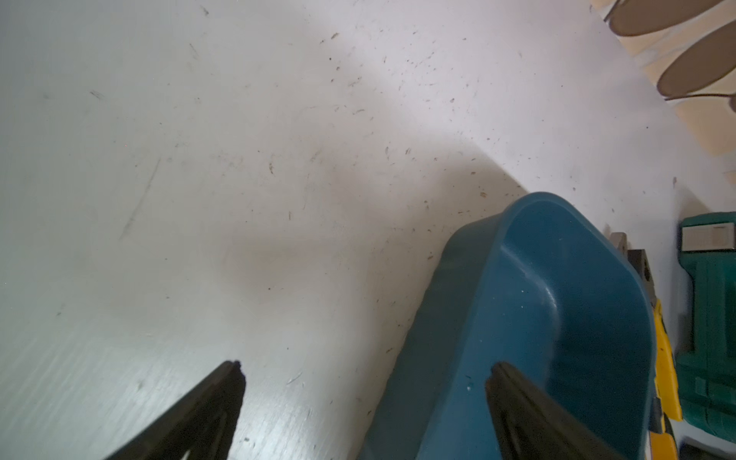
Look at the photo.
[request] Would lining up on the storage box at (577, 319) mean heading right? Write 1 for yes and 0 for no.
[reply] 1
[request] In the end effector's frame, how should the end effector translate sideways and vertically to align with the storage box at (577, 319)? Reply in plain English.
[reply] Move the gripper 7.3 inches right and 3.2 inches down.
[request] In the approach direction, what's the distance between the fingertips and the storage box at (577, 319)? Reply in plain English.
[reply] 4.2 inches.
